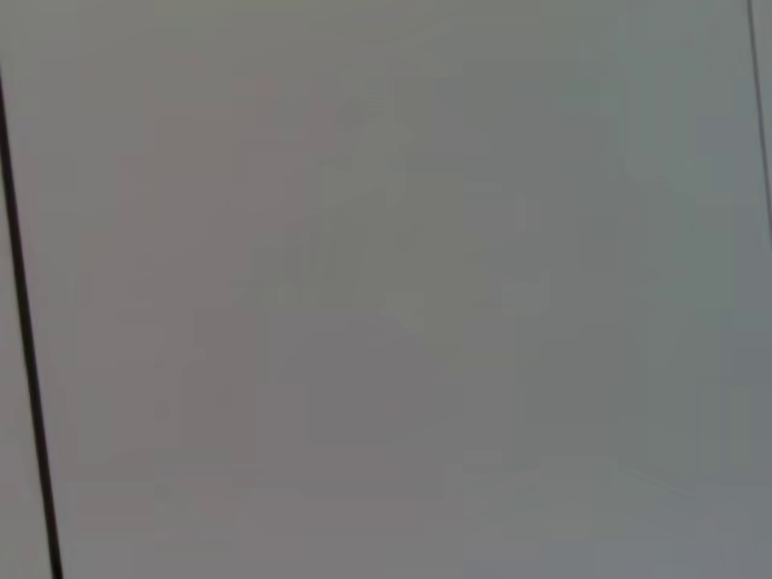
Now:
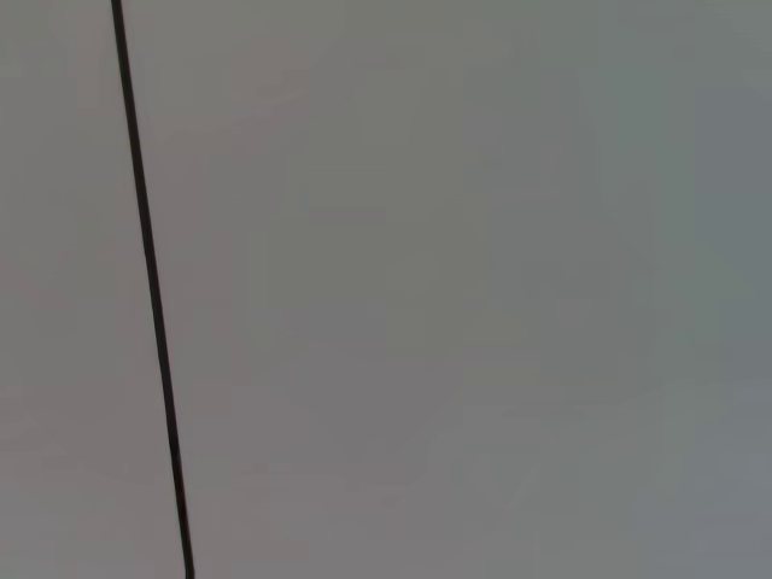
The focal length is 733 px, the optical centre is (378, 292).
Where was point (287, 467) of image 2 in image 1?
out of view
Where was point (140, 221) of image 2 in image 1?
[21, 328]
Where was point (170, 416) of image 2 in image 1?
[52, 538]
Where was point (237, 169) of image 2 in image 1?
[129, 271]
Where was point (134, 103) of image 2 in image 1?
[17, 204]
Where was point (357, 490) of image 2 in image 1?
out of view
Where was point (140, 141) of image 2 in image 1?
[23, 244]
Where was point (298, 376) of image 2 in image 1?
[195, 490]
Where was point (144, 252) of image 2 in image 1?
[24, 361]
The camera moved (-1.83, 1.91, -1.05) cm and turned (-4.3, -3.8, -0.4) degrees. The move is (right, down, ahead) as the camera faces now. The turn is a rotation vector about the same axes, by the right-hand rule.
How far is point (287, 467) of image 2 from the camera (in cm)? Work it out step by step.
Same point in image 1: out of view, so can't triangulate
Depth by eye ≈ 30.9 cm
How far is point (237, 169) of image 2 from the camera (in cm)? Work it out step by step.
Same point in image 1: (129, 271)
Lens distortion: small
Corrected for the turn = (129, 271) rotated by (4.3, 3.8, 0.4) degrees = (181, 215)
Disparity in x = 181 - 237 = -56 px
Pixels from centre = 181 - 378 = -197 px
Depth = (focal length * move right - pixels from centre * move ahead) / disparity = (733 * (-1.83) - (-197) * (-1.05)) / (-56) = (-1341.39 - 206.85) / (-56) = -1548.24 / (-56) = 27.6 cm
